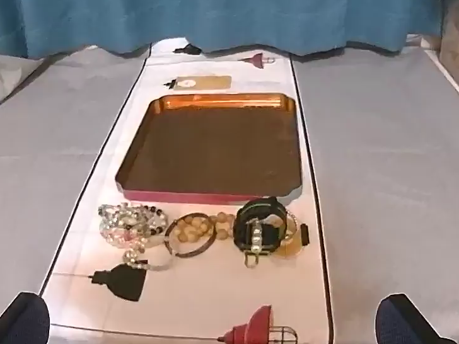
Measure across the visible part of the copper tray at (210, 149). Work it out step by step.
Real size ≈ 26.2 cm
Edge pixels: (127, 149), (300, 149)
Size in the image = 300 - 127 = 173 px
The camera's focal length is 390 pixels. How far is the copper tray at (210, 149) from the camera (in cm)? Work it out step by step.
Depth = focal length * real size / size in the image = 390 * 26.2 / 173 = 59.1 cm
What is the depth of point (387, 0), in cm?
68.3
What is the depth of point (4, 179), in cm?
57.5
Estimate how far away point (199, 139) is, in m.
0.61
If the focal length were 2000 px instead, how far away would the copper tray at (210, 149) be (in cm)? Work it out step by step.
Depth = focal length * real size / size in the image = 2000 * 26.2 / 173 = 302.9 cm
